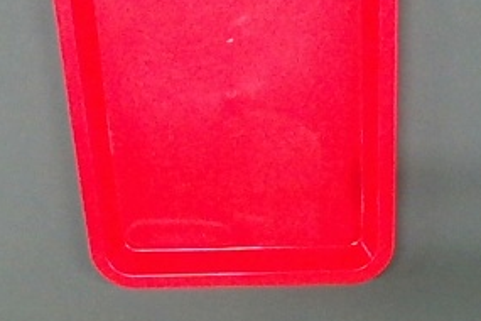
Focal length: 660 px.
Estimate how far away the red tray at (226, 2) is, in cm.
53.6
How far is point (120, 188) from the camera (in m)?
0.589
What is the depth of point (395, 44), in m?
0.514
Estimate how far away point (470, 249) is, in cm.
58.3
